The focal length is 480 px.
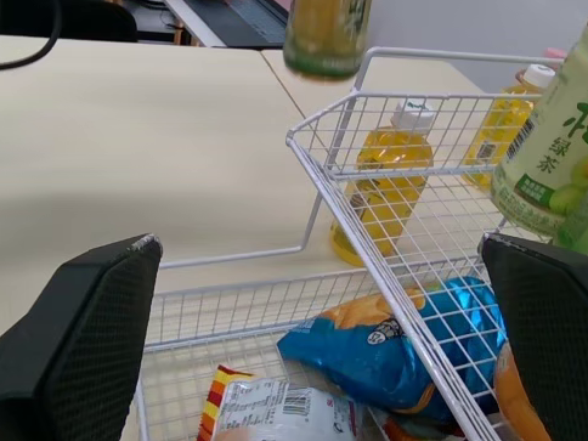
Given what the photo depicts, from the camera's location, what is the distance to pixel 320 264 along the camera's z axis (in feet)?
1.340

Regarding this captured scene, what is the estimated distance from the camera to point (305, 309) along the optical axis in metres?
0.369

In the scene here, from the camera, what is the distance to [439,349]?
7.02 inches

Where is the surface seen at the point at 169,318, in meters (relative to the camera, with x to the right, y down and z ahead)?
(-0.089, 0.070, 0.340)

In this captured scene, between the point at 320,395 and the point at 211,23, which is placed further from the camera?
the point at 211,23

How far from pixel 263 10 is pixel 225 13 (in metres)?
0.129

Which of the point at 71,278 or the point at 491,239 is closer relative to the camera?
the point at 71,278

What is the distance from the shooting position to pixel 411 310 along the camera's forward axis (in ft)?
0.619

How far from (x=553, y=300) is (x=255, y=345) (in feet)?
0.927

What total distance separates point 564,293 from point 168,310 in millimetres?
306

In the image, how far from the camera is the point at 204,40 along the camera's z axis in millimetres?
1022

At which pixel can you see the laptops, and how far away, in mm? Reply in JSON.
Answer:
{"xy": [249, 1], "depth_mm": 1273}

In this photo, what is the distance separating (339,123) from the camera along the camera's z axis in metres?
0.255

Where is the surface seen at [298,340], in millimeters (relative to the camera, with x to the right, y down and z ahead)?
(3, 80, 317)

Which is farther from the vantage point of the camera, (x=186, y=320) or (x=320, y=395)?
(x=186, y=320)

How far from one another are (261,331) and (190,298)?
0.059 meters

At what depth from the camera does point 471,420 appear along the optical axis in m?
0.142

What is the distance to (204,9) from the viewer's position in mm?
1165
